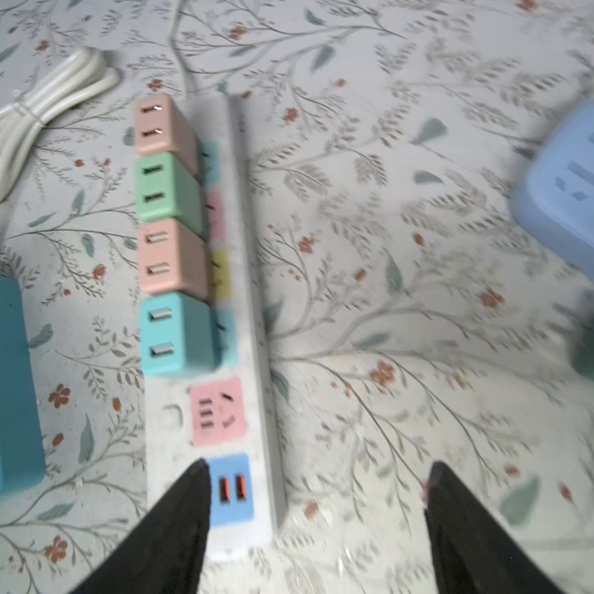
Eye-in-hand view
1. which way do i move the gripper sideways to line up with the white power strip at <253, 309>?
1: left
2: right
1
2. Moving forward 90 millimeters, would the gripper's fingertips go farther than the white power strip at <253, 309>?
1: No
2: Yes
1
